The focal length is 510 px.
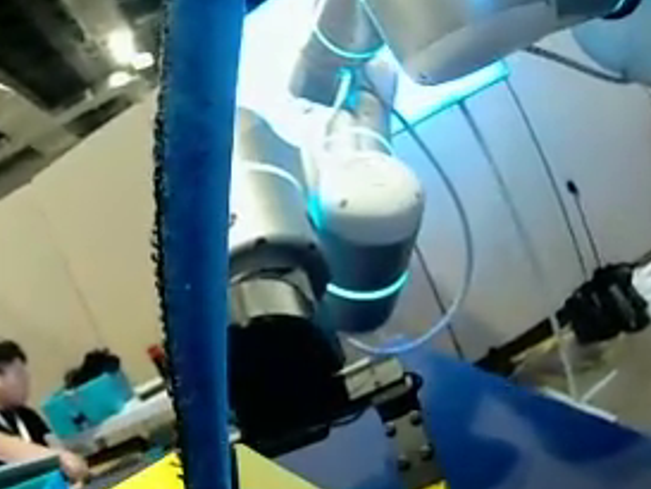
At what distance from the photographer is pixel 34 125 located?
17.848 feet

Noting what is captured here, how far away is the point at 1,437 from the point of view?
142.4 centimetres

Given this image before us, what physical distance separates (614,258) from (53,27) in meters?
5.483

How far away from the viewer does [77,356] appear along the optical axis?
226.8 centimetres

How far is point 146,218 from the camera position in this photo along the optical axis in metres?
2.224

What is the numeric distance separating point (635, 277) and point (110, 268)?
8.190 feet

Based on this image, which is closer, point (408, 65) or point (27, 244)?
point (408, 65)

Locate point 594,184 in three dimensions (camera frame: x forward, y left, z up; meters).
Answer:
(2.322, -1.403, 0.302)

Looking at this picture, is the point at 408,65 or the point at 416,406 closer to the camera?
the point at 416,406

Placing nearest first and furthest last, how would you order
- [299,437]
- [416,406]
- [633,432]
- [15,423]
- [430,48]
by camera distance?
[416,406], [299,437], [430,48], [633,432], [15,423]

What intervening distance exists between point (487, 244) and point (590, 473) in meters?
1.987

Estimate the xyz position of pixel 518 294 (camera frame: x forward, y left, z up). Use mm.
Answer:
(2338, -954, -234)

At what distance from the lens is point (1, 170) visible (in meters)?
5.514

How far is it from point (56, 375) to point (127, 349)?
0.456 meters

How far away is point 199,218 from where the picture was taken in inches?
2.01

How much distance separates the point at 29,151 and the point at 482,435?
21.167 feet

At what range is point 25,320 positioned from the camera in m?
2.260

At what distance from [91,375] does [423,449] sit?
1866 millimetres

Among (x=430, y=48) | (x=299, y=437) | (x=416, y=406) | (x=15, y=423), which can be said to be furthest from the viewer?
(x=15, y=423)

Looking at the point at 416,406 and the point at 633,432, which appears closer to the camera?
the point at 416,406

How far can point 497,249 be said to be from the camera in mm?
2313

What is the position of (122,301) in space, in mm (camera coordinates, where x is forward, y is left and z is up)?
(2255, 959, -275)

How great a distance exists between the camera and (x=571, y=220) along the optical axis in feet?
7.636
